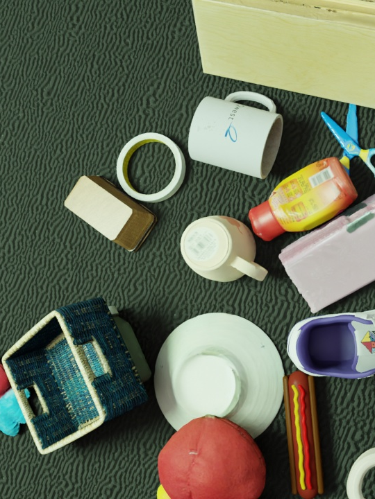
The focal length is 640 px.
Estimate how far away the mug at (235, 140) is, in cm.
82.0
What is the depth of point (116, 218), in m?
0.828
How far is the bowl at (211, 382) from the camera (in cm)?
80.9
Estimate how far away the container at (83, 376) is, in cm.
80.2
